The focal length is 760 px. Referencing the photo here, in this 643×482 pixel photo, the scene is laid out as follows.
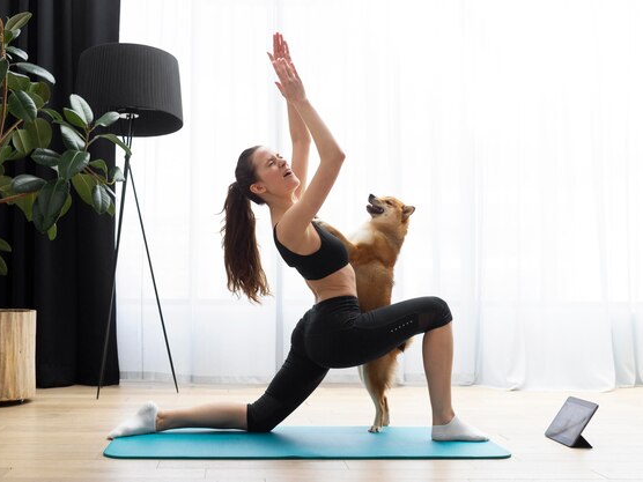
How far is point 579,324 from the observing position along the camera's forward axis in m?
3.89

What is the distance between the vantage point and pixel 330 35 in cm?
403

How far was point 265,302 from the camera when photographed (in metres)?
3.92

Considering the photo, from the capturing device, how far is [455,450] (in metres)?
2.24

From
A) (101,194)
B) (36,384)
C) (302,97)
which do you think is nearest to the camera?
(302,97)

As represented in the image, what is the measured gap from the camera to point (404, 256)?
156 inches

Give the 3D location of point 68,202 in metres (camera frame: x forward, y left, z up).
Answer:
(3.19, 1.06, 0.16)

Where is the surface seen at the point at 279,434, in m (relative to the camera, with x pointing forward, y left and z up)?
(2.49, 0.14, -0.64)

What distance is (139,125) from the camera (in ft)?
12.2

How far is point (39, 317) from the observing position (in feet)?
12.3

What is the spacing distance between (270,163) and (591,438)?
142cm

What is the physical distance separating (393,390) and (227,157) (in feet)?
4.80

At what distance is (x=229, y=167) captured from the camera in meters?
3.95

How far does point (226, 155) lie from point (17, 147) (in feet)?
3.59

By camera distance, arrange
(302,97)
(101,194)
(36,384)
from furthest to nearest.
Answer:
(36,384), (101,194), (302,97)

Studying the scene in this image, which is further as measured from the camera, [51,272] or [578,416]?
[51,272]

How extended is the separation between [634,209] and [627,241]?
18 centimetres

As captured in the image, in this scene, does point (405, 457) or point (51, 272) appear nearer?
point (405, 457)

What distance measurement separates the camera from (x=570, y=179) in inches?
157

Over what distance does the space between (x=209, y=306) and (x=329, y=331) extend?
5.69 feet

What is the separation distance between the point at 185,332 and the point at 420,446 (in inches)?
73.6

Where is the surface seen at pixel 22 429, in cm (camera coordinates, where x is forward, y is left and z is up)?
(263, 103, -65)

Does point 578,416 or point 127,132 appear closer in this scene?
point 578,416
